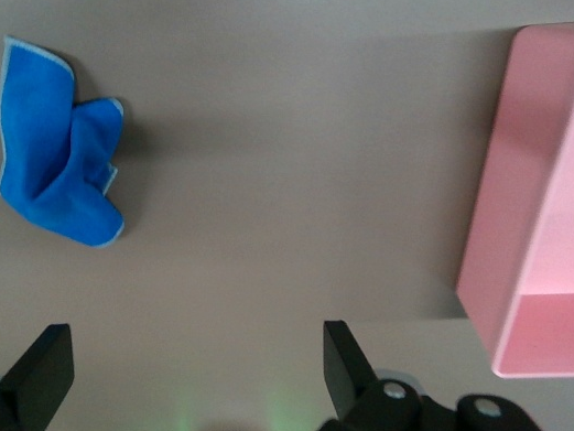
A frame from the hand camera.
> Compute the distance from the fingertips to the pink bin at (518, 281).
32.7 centimeters
